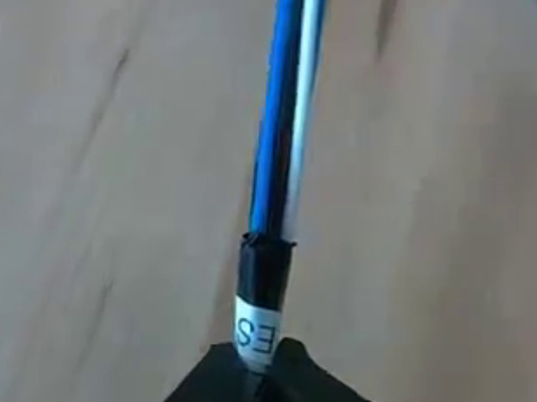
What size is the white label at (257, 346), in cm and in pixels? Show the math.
Physical span ≈ 1.1 cm
Endpoints: (257, 306), (257, 371)
Span in pixels = 371 − 306 = 65 px
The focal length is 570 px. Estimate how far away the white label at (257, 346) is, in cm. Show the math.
Distance from the camera = focal length × physical span / span in pixels = 570 × 1.1 / 65 = 9.6 cm
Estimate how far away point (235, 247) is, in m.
0.139
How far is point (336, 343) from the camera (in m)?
0.141
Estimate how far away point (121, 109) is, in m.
0.138
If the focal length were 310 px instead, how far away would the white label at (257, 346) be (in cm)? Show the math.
Distance from the camera = focal length × physical span / span in pixels = 310 × 1.1 / 65 = 5.2 cm
